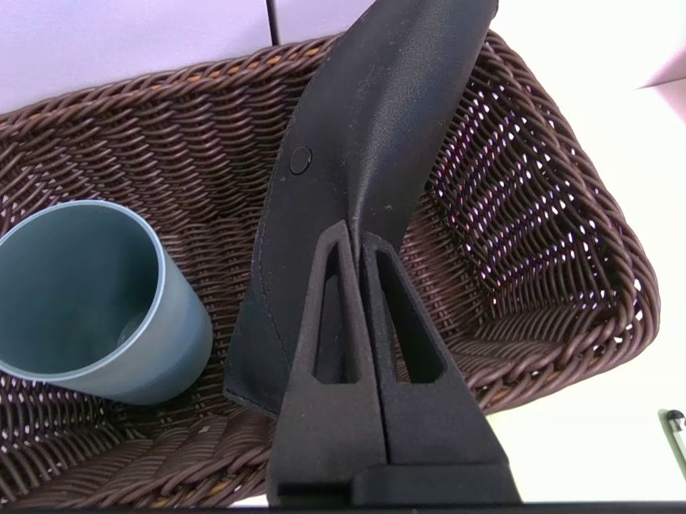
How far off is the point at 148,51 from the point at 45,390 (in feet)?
0.582

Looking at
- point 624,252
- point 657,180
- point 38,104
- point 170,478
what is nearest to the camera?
point 170,478

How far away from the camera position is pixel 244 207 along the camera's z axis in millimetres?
309

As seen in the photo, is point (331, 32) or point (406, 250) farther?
point (406, 250)

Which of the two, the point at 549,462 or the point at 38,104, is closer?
the point at 38,104

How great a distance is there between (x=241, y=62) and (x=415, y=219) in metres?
0.148

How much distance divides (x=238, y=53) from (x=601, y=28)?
0.239 metres

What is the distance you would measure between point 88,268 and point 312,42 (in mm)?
165

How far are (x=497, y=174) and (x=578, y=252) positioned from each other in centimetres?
6.5

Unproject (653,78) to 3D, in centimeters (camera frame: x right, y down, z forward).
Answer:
(24.4, -14.0, 37.4)

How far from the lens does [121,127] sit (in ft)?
0.772

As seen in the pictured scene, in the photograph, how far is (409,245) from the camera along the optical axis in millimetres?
304

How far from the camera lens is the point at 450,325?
0.283 m

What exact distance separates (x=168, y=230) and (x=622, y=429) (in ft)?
0.970

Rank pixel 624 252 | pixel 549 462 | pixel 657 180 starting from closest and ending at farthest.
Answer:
pixel 624 252, pixel 549 462, pixel 657 180

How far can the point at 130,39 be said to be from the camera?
0.216 meters

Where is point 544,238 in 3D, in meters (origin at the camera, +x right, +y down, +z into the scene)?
(0.102, -0.010, 0.240)

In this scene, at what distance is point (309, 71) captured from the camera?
0.247 meters

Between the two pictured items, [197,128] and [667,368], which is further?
[667,368]

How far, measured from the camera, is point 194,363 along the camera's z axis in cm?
23.9

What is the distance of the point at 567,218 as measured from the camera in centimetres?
22.5

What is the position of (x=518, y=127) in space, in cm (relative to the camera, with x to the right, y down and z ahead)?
(9.0, -6.7, 24.3)

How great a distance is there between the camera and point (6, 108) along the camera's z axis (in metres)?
0.226
